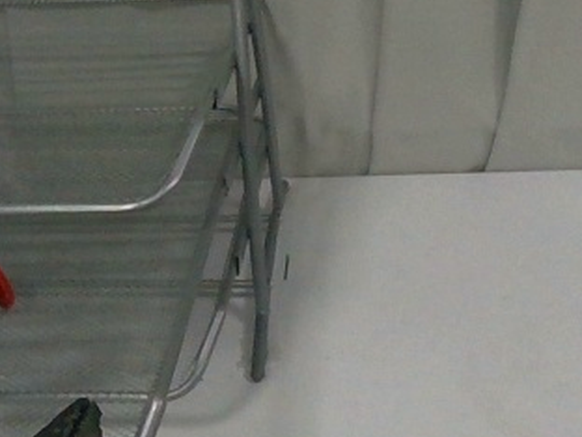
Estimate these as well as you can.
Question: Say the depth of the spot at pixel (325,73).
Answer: 66.7 cm

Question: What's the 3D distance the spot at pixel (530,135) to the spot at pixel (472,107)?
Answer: 6.3 cm

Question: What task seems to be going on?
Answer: No clear task is visible; the camera is just viewing a metal mesh rack on a pale surface.

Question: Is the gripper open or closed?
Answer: Can't tell; too little of it is visible

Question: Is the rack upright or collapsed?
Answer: Upright

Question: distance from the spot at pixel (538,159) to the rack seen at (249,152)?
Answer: 33.0 cm

